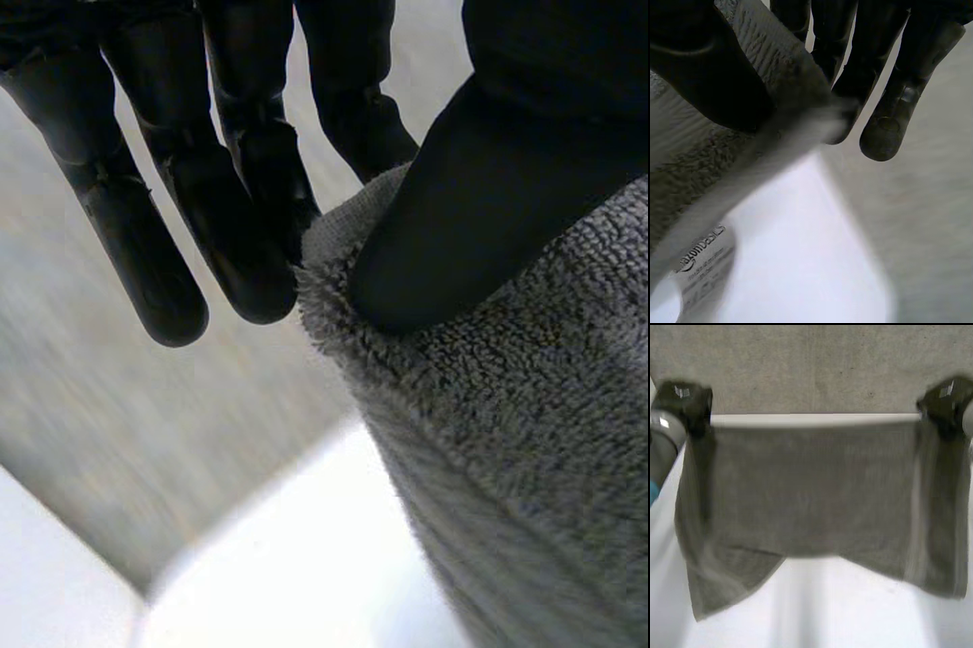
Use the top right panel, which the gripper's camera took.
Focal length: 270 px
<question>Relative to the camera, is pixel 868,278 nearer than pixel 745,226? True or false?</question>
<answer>False</answer>
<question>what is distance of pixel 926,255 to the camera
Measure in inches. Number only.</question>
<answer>23.4</answer>
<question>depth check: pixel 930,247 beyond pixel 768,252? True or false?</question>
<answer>True</answer>
